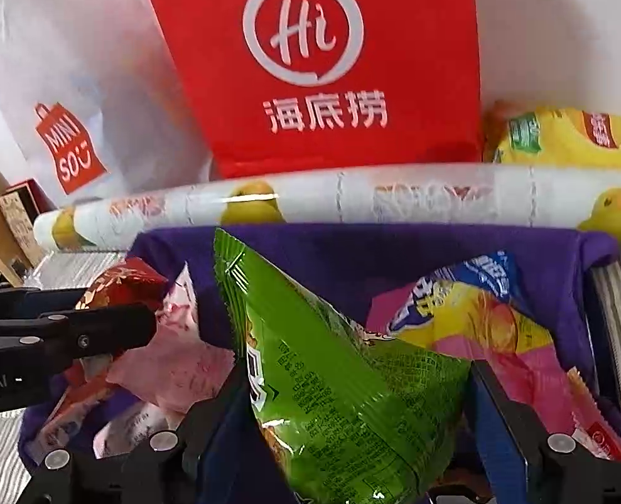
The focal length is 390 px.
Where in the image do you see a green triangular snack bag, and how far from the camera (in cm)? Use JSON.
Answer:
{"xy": [343, 392], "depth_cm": 8.3}

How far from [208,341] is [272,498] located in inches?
4.56

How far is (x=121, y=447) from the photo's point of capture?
0.603ft

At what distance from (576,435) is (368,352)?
0.08 meters

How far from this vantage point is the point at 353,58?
22.9 cm

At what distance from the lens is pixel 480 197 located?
21.5cm

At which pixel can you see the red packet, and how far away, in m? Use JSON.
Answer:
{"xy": [124, 279], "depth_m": 0.157}

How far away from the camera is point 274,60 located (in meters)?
0.25

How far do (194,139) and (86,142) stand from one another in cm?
10.9

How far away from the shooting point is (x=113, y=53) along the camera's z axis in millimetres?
271

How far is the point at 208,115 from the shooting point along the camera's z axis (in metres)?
0.30

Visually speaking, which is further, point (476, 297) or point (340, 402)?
point (476, 297)

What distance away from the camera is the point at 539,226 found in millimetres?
204

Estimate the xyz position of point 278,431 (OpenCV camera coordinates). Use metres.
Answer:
(-0.008, 0.040, 0.081)

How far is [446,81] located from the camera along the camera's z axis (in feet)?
0.73

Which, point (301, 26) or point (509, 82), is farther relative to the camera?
point (509, 82)

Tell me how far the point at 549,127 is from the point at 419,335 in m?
0.23

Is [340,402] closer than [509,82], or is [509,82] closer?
[340,402]

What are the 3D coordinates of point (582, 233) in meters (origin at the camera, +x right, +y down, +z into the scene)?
(0.158, -0.013, 0.186)
